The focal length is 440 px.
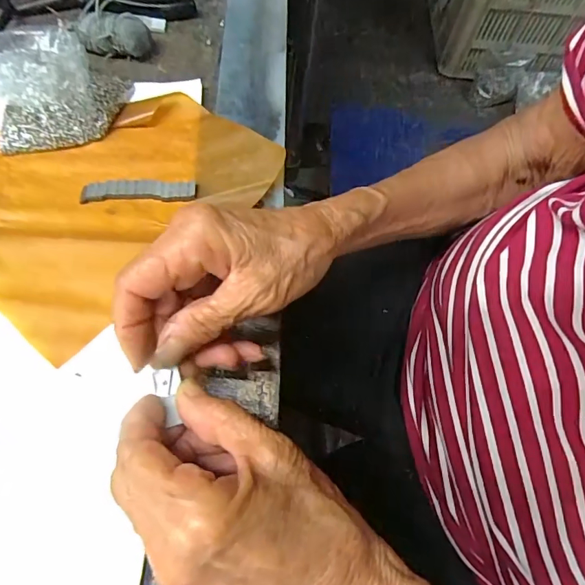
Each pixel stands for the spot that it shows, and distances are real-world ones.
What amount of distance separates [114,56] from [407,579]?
404 mm

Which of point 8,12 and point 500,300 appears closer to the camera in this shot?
point 500,300

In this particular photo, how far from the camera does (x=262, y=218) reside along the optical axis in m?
0.205

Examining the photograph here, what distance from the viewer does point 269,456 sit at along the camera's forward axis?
169 mm

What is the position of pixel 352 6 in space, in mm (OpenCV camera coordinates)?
(204, -978, 1530)

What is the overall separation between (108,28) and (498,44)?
52.89 inches

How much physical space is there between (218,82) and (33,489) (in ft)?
1.010

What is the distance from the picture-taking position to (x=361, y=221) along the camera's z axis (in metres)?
0.235

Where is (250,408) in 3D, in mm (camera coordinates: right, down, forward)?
(-23, 64, 238)

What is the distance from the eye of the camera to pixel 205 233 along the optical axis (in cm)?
18.8

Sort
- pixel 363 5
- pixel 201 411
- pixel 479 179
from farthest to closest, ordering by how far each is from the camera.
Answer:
pixel 363 5 → pixel 479 179 → pixel 201 411

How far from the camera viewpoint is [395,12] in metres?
1.511

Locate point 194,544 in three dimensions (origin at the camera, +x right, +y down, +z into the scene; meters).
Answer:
(-0.030, 0.078, 0.133)

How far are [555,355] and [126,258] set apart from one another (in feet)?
0.775

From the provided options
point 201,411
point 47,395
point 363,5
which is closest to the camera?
point 201,411

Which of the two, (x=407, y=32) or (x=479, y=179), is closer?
(x=479, y=179)

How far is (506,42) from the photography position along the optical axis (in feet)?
4.303

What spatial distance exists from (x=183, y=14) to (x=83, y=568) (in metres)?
0.418

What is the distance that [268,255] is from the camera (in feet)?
0.660

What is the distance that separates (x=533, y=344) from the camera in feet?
0.739

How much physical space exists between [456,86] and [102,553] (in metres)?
1.546

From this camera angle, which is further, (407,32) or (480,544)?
(407,32)

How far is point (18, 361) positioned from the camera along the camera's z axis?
233 mm
